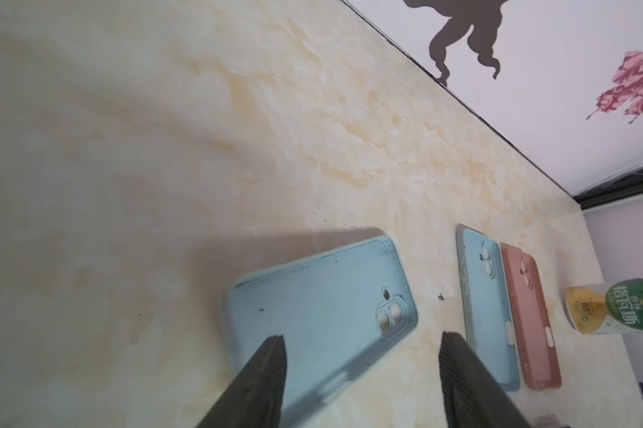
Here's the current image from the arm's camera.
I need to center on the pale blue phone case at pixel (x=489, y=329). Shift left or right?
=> right
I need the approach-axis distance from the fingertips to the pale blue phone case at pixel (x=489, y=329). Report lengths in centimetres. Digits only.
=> 15.2
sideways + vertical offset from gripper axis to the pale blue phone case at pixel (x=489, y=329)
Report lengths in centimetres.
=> 13.8 to the right, then 18.1 down
